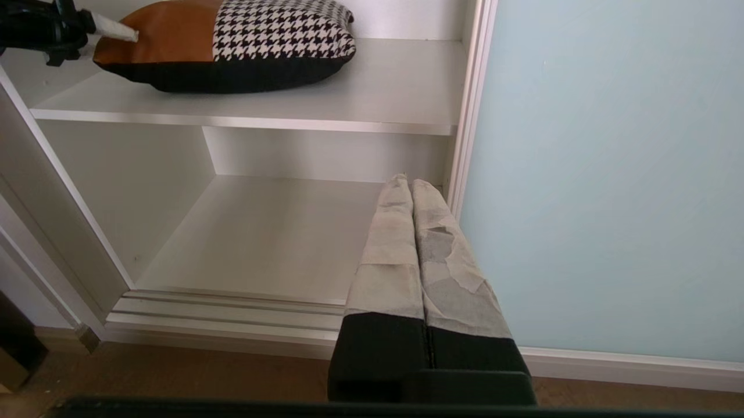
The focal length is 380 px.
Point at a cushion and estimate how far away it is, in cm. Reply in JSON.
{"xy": [231, 45], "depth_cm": 59.1}
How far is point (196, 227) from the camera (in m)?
1.021
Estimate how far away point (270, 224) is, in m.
1.026
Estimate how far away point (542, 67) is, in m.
0.428
